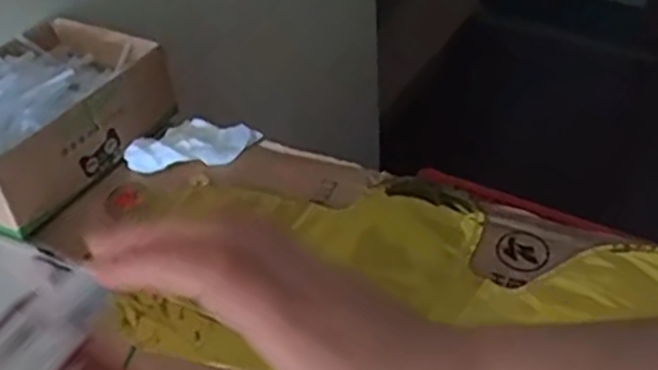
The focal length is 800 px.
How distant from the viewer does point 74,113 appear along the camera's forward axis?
0.618 m

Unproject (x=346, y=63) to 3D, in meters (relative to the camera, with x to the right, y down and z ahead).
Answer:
(0.033, -0.217, 1.415)

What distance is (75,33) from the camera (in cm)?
70.4

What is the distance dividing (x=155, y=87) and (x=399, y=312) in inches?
17.06

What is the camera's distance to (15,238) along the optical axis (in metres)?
0.606

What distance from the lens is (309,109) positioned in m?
1.456

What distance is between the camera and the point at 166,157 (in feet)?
2.122

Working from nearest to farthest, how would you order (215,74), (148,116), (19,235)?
(19,235)
(148,116)
(215,74)

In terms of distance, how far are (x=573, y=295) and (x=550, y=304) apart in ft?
0.060

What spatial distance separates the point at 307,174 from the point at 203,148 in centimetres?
8.8

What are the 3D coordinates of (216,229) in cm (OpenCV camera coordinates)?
(-3.7, 1.4, 26.7)

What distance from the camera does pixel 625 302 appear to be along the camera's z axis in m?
0.541

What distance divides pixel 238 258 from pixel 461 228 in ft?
1.178

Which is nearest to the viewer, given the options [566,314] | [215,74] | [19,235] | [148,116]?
[566,314]

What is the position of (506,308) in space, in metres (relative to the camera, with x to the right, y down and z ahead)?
(0.122, 0.085, 0.543)

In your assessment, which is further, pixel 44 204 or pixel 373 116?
pixel 373 116

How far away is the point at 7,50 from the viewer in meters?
0.682

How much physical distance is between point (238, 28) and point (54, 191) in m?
0.813

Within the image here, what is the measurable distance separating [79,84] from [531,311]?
412 mm

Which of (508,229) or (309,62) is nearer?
(508,229)

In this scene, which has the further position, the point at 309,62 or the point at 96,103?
the point at 309,62

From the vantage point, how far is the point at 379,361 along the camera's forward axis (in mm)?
262

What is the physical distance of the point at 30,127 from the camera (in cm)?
59.3
